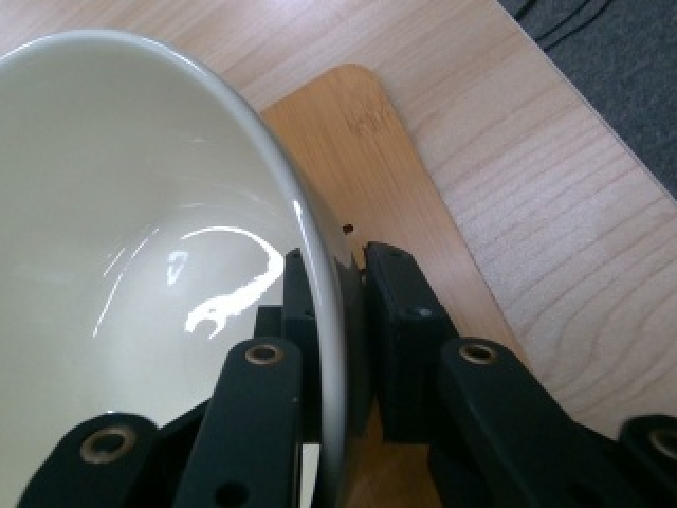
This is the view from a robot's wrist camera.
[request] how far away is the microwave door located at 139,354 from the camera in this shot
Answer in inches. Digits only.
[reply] not in the image
